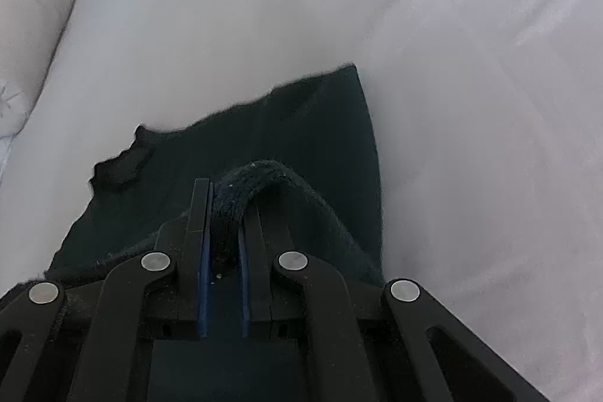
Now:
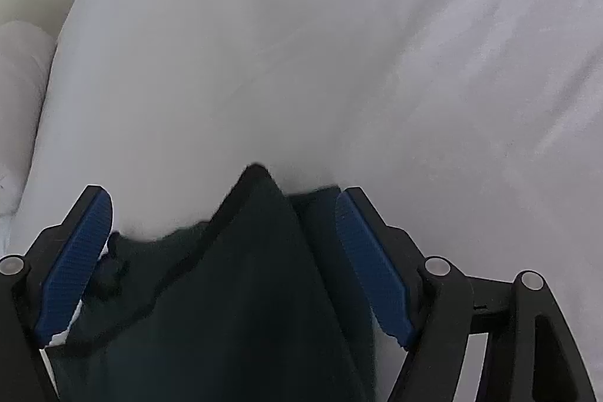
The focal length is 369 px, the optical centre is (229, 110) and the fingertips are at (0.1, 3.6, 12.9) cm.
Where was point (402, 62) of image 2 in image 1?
out of view
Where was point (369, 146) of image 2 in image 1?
[384, 41]
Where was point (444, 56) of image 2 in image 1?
out of view
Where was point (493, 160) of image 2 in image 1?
[478, 51]
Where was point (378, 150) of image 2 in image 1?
[391, 44]
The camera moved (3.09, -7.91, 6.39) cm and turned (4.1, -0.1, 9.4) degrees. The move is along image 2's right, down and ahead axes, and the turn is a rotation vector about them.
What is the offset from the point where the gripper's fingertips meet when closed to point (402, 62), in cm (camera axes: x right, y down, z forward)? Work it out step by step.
In image 1: out of view, so can't triangulate
Depth ≈ 21.6 cm
Right of the camera ≈ 11.1 cm
Down from the camera ≈ -3.1 cm
Offset = (right, down, depth) - fingertips = (11.1, -3.1, 21.6) - (0.1, 3.6, 12.9) = (11.0, -6.7, 8.7) cm
Between the fingers? no
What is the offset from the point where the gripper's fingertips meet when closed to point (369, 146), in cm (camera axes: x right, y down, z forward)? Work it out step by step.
In image 1: (384, 41)
Lens distortion: too large to triangulate
Depth ≈ 22.1 cm
Right of the camera ≈ 8.9 cm
Down from the camera ≈ 2.3 cm
Offset = (right, down, depth) - fingertips = (8.9, 2.3, 22.1) - (0.1, 3.6, 12.9) = (8.8, -1.3, 9.2) cm
Between the fingers? no
